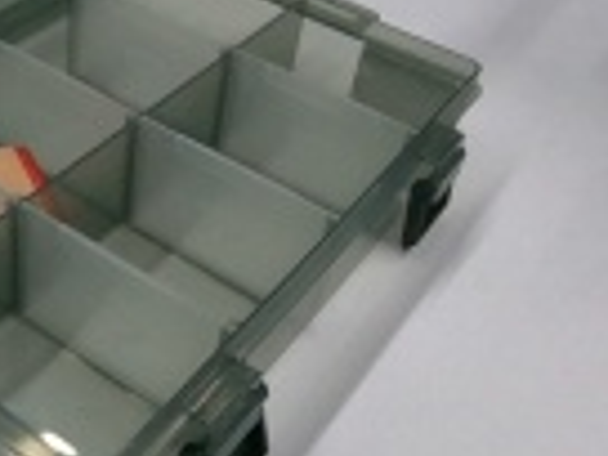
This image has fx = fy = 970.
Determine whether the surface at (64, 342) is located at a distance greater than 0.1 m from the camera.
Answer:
yes
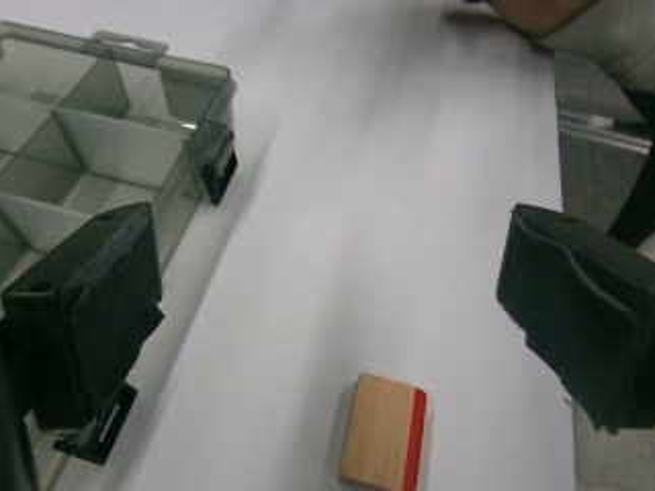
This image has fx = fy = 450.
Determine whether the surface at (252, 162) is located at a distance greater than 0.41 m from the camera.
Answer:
no
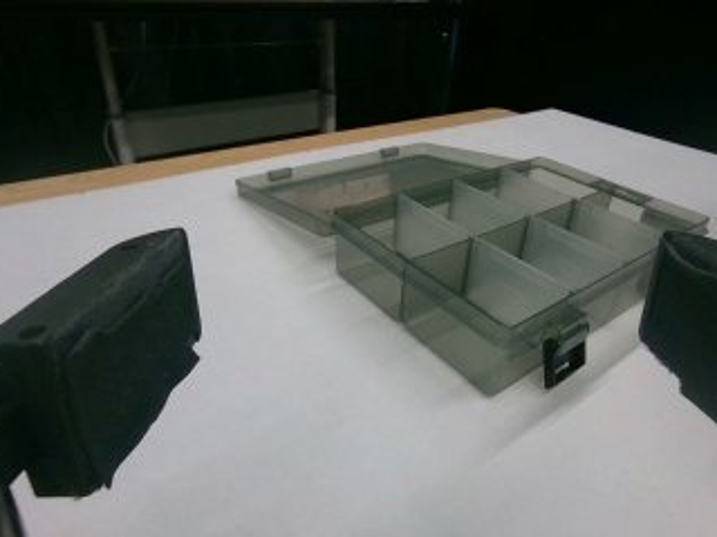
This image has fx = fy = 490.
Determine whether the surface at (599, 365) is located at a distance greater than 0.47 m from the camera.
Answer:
no
